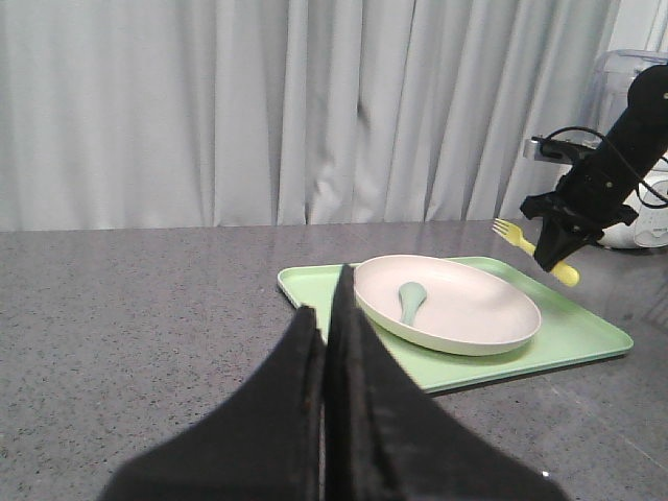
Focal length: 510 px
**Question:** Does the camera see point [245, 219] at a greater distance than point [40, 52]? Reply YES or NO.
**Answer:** YES.

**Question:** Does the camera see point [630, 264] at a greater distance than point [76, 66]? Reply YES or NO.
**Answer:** YES.

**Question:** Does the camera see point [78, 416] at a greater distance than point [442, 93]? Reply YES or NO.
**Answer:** NO.

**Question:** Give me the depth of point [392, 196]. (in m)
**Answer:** 0.964

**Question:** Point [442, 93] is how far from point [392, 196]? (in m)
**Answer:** 0.207

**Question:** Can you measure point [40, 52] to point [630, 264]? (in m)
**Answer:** 0.980

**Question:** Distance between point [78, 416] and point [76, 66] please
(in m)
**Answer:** 0.470

